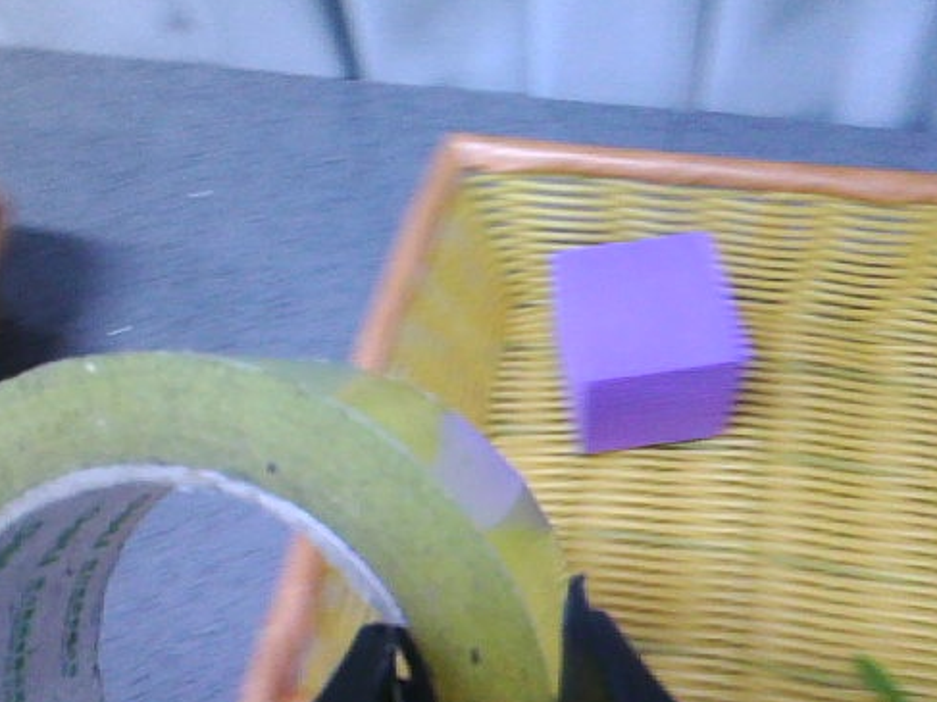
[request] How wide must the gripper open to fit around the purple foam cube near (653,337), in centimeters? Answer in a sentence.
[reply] Width-wise, the purple foam cube near (653,337) comes in at 6.6 cm.
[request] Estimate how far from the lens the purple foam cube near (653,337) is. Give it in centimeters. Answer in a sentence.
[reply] The purple foam cube near (653,337) lies at roughly 34.2 cm from the camera.
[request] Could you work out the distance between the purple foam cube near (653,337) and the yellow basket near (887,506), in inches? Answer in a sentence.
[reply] The Euclidean distance from the purple foam cube near (653,337) to the yellow basket near (887,506) measures 4.8 in.
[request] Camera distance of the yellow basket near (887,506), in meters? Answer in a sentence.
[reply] The yellow basket near (887,506) appears at a camera distance of 0.374 m.
